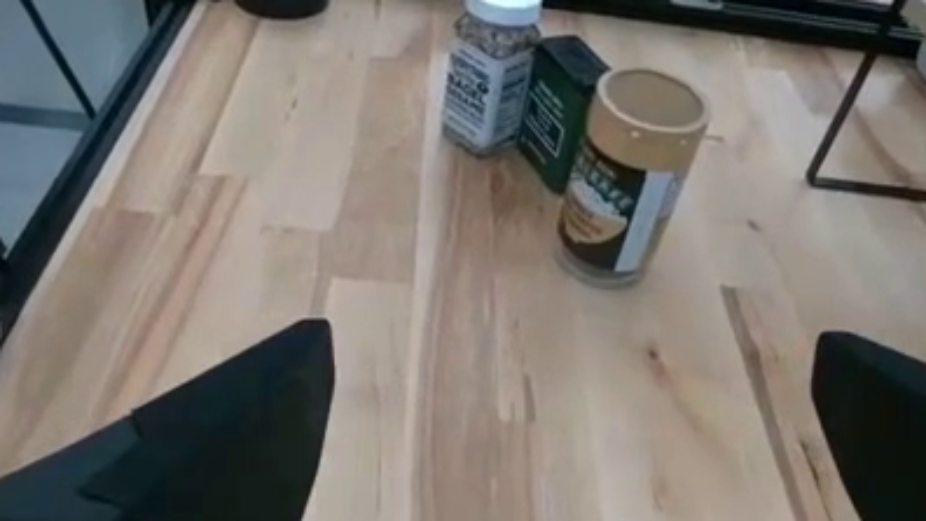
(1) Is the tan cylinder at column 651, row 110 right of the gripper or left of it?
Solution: right
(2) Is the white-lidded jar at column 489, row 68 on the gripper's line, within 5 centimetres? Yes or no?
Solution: yes
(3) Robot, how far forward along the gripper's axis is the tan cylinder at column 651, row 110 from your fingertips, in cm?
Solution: 29.0 centimetres
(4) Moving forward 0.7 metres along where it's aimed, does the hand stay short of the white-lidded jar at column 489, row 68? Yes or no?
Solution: no
